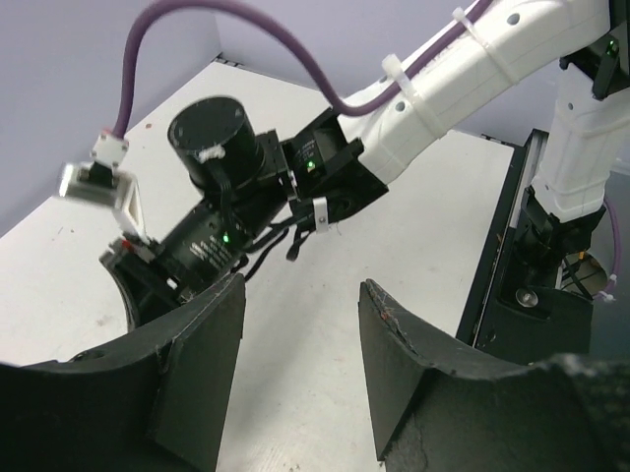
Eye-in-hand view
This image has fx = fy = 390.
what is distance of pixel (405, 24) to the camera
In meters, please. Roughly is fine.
0.71
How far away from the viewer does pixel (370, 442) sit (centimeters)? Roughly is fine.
44
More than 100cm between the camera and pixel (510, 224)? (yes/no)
no
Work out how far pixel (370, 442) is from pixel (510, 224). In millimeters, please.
408
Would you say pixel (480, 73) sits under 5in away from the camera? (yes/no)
no
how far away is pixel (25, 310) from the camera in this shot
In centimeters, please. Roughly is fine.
54
